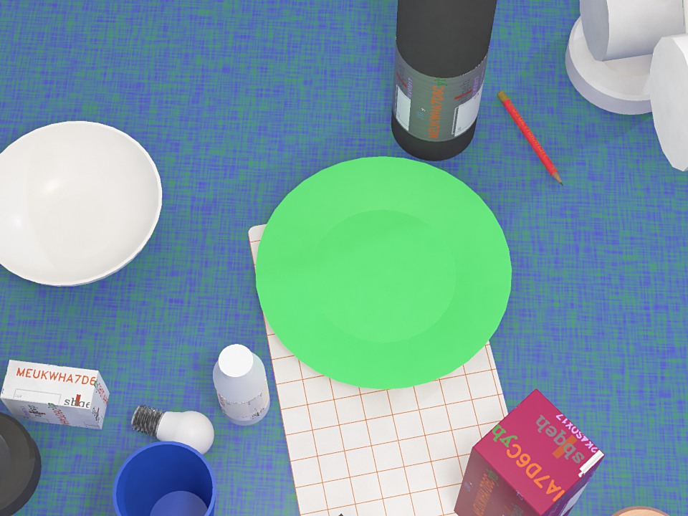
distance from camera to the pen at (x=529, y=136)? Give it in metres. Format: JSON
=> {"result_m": 1.33}
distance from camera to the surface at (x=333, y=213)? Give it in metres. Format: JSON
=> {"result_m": 1.29}
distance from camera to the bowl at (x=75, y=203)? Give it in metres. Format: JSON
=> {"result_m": 1.31}
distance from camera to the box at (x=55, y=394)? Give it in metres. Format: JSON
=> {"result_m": 1.16}
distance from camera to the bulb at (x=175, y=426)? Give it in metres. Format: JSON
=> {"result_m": 1.17}
